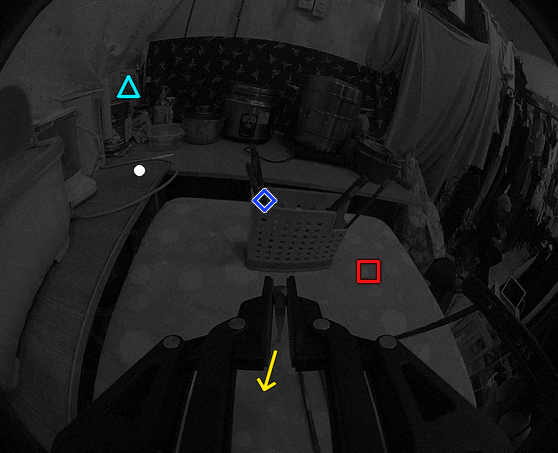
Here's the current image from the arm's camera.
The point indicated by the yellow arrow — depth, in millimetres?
233 mm.

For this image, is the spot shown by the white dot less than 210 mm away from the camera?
No.

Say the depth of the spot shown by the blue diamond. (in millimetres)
322 mm.

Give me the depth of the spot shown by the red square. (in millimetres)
458 mm.

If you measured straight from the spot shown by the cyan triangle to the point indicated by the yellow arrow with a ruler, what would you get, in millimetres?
1233 mm.

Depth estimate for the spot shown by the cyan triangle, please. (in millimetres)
678 mm.

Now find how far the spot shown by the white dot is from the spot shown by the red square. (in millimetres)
652 mm.

